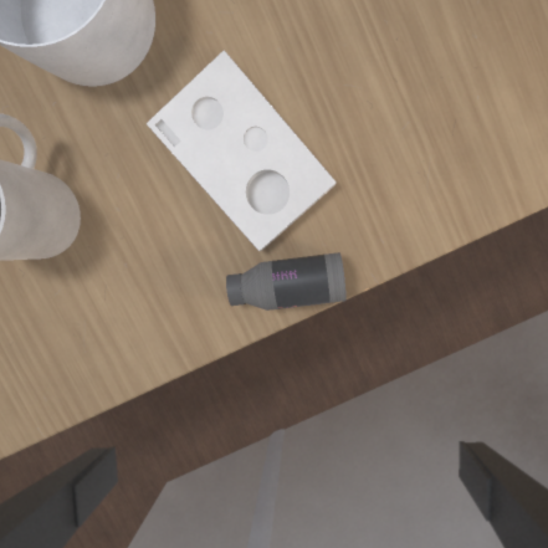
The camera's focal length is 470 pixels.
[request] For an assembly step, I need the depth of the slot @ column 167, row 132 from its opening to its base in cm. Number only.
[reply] 0.6
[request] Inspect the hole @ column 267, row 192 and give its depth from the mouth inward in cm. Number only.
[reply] 1.6
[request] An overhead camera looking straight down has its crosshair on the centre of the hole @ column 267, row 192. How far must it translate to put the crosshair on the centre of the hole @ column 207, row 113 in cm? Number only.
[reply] 8.9
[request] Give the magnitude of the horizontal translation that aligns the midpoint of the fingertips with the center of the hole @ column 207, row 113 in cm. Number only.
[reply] 20.6
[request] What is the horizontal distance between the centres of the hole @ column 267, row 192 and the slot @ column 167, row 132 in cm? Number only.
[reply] 10.5
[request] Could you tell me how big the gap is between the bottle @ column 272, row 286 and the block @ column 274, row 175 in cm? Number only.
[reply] 1.0
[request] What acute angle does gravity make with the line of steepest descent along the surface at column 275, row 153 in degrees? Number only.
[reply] 90
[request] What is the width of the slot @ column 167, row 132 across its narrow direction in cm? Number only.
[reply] 0.8
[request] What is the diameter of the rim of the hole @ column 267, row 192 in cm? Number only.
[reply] 4.1
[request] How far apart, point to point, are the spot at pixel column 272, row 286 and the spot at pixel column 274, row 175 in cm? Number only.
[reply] 11.1
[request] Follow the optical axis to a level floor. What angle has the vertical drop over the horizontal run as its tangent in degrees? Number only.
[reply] 85
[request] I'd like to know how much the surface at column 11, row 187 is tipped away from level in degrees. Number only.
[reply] 90
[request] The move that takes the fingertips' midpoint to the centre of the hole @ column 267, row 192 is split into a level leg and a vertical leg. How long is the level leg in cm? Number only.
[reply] 12.1
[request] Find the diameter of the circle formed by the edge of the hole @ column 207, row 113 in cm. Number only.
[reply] 2.9
